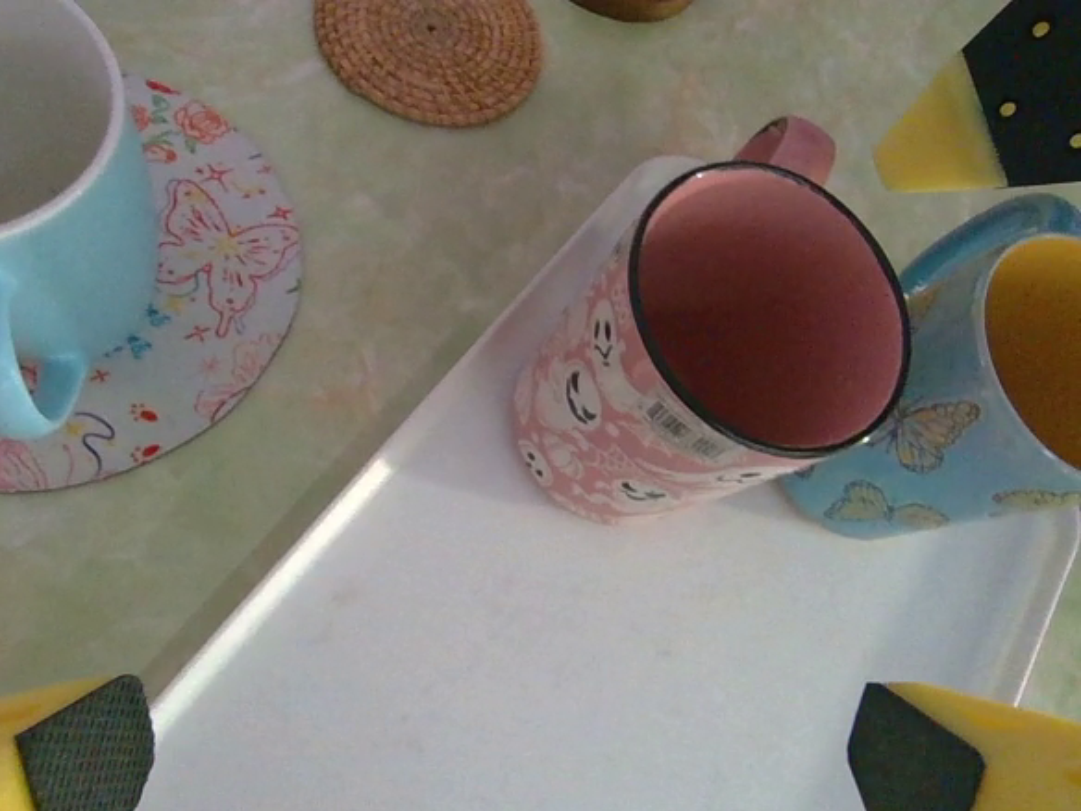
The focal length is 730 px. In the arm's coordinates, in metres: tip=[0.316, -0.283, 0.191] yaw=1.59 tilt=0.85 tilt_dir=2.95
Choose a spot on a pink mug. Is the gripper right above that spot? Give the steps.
Pink mug: pixel (730, 352)
Spot straight below the gripper: (384, 675)
Gap right in the picture: about 0.116 m
Gap up in the picture: about 0.117 m
Picture right, in the arm's axes = (cos(yaw), sin(yaw)) = (cos(1.59), sin(1.59)) = (-0.019, 1.000)
Picture up, in the arm's axes = (-sin(yaw), cos(yaw)) = (-1.000, -0.019)
Move = gap right * picture right + gap up * picture up = 0.116 * (-0.019, 1.000) + 0.117 * (-1.000, -0.019) = (-0.119, 0.114) m
New position = tip + move = (0.316, -0.283) + (-0.119, 0.114) = (0.197, -0.169) m
Length of the move = sqrt((-0.119)^2 + 0.114^2) = 0.165 m
Lined up (within 0.02 m)? 0.165 >= 0.02, so no
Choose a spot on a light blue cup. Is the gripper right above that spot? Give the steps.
Light blue cup: pixel (956, 454)
Spot straight below the gripper: (384, 675)
Gap right in the picture: about 0.170 m
Gap up in the picture: about 0.071 m
Picture right, in the arm's axes = (cos(yaw), sin(yaw)) = (cos(1.59), sin(1.59)) = (-0.019, 1.000)
Picture up, in the arm's axes = (-sin(yaw), cos(yaw)) = (-1.000, -0.019)
Move = gap right * picture right + gap up * picture up = 0.170 * (-0.019, 1.000) + 0.071 * (-1.000, -0.019) = (-0.074, 0.169) m
New position = tip + move = (0.316, -0.283) + (-0.074, 0.169) = (0.242, -0.114) m
Length of the move = sqrt((-0.074)^2 + 0.169^2) = 0.184 m
Lined up (within 0.02 m)? 0.184 >= 0.02, so no
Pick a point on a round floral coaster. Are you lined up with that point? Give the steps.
Round floral coaster: pixel (215, 324)
Spot straight below the gripper: (384, 675)
Gap right in the picture: about -0.073 m
Gap up in the picture: about 0.125 m
Picture right, in the arm's axes = (cos(yaw), sin(yaw)) = (cos(1.59), sin(1.59)) = (-0.019, 1.000)
Picture up, in the arm's axes = (-sin(yaw), cos(yaw)) = (-1.000, -0.019)
Move = gap right * picture right + gap up * picture up = -0.073 * (-0.019, 1.000) + 0.125 * (-1.000, -0.019) = (-0.124, -0.075) m
New position = tip + move = (0.316, -0.283) + (-0.124, -0.075) = (0.192, -0.358) m
Length of the move = sqrt((-0.124)^2 + (-0.075)^2) = 0.145 m
Lined up (within 0.02 m)? 0.145 >= 0.02, so no
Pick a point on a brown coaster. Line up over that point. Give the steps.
Brown coaster: pixel (445, 63)
Spot straight below the gripper: (384, 675)
Gap right in the picture: about 0.010 m
Gap up in the picture: about 0.268 m
Picture right, in the arm's axes = (cos(yaw), sin(yaw)) = (cos(1.59), sin(1.59)) = (-0.019, 1.000)
Picture up, in the arm's axes = (-sin(yaw), cos(yaw)) = (-1.000, -0.019)
Move = gap right * picture right + gap up * picture up = 0.010 * (-0.019, 1.000) + 0.268 * (-1.000, -0.019) = (-0.268, 0.005) m
New position = tip + move = (0.316, -0.283) + (-0.268, 0.005) = (0.048, -0.278) m
Length of the move = sqrt((-0.268)^2 + 0.005^2) = 0.268 m
Already lined up (within 0.02 m)? 0.268 >= 0.02, so no
